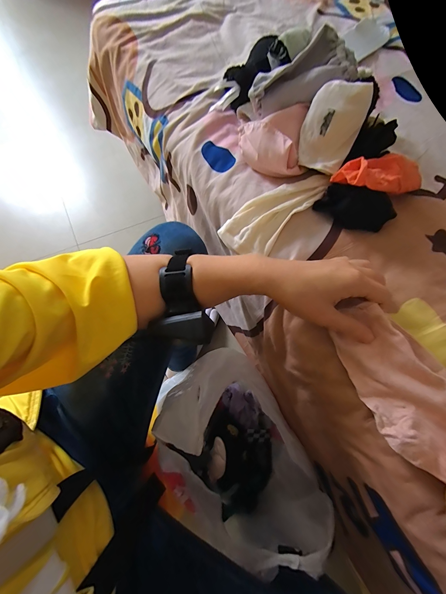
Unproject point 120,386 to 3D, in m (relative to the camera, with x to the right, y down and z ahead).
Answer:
(-0.143, 0.125, 0.355)

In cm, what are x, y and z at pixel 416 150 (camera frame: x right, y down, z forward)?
(30.8, -23.3, 40.5)

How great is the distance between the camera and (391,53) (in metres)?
0.496

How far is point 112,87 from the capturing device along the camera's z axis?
57.5 centimetres

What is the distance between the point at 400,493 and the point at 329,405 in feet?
0.322

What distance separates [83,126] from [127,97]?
70.0cm

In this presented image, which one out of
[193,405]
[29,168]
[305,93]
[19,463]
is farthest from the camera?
[29,168]

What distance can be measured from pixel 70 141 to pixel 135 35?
2.511 feet

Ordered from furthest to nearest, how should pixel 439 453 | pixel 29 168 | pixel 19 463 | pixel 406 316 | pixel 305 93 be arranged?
pixel 29 168 > pixel 305 93 > pixel 406 316 > pixel 439 453 > pixel 19 463

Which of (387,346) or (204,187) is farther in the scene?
(204,187)

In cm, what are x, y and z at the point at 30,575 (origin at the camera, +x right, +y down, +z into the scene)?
(-12.7, 18.4, 16.8)

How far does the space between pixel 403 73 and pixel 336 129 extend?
315 millimetres

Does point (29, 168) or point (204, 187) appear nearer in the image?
point (204, 187)

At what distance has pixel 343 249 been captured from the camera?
1.082 ft

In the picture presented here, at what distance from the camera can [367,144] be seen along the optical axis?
33.2 cm

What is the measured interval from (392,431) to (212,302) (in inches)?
8.67

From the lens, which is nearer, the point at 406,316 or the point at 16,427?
the point at 16,427

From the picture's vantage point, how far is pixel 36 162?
3.962ft

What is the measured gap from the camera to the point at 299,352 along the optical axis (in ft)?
1.073

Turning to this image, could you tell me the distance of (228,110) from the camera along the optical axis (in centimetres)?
42.4

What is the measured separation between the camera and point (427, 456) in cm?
23.6

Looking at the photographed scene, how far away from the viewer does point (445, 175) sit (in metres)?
0.392

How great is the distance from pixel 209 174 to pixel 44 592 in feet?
1.496
